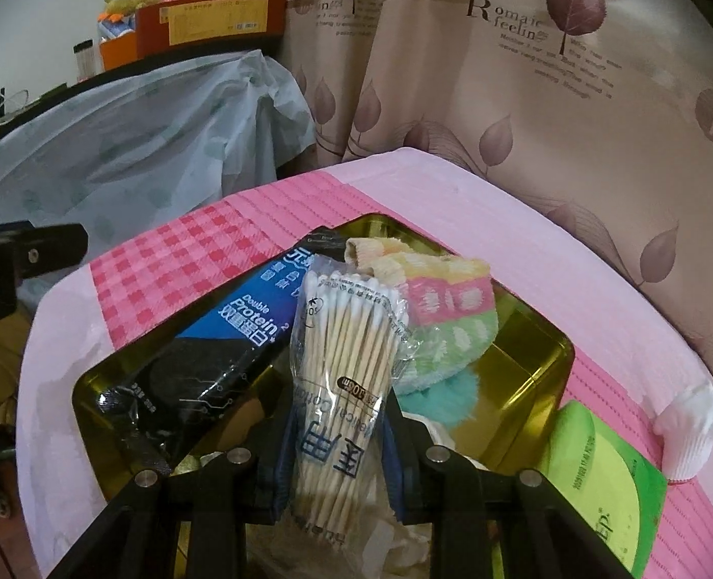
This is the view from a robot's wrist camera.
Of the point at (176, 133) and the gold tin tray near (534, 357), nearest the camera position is the gold tin tray near (534, 357).
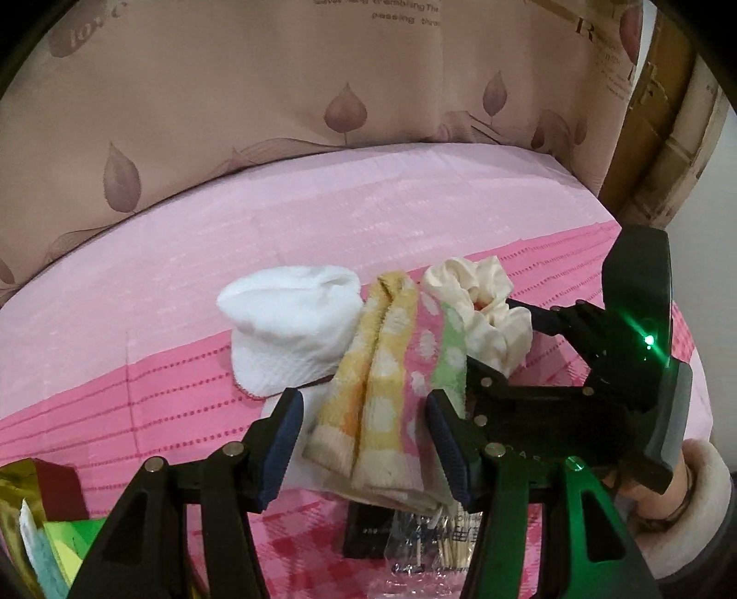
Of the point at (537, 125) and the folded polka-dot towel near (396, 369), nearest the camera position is the folded polka-dot towel near (396, 369).
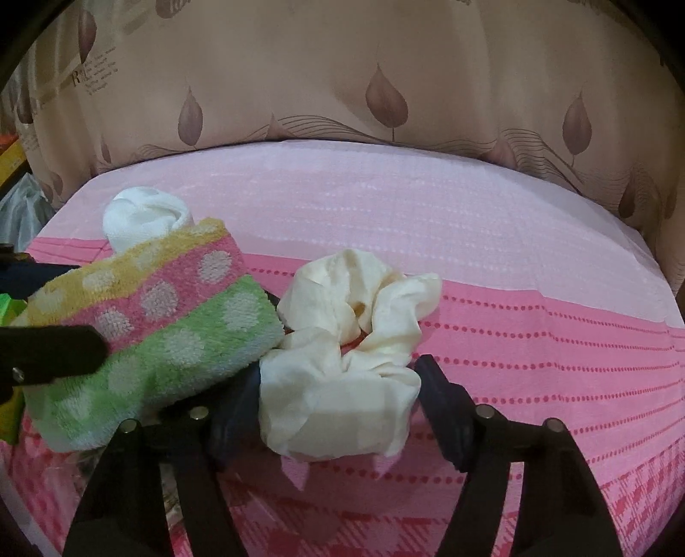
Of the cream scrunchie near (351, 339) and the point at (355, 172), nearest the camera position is the cream scrunchie near (351, 339).
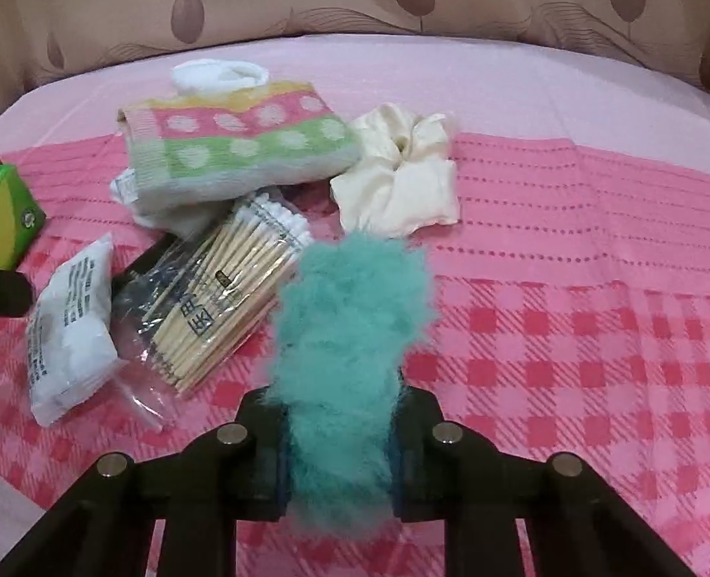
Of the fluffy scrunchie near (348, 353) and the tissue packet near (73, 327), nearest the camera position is the fluffy scrunchie.
